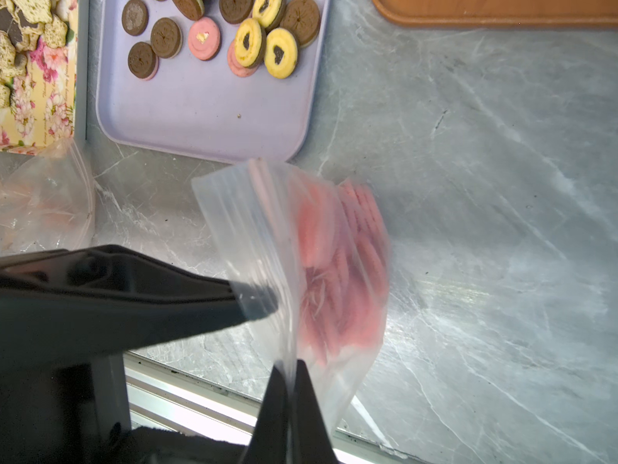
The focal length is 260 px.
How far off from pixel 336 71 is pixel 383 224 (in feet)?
0.384

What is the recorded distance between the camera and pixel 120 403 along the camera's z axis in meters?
0.113

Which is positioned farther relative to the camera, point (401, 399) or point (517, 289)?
point (401, 399)

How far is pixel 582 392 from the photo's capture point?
186 mm

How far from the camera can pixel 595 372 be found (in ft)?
0.602

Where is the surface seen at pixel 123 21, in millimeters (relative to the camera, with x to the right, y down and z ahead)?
(-182, -192, 237)

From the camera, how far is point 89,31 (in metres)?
0.255

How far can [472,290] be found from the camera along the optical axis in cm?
19.5

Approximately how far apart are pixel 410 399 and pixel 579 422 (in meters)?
0.102

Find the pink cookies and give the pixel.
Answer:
(345, 257)

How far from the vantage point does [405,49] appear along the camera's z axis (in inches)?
7.49

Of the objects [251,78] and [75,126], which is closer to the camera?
[251,78]

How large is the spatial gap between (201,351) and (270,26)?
280mm

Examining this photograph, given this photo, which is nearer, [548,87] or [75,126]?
[548,87]

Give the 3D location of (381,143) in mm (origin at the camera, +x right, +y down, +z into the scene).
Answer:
(54, -63, 200)

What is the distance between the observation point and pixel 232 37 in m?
0.217

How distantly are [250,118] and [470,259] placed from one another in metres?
0.200

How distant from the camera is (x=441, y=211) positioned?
195mm
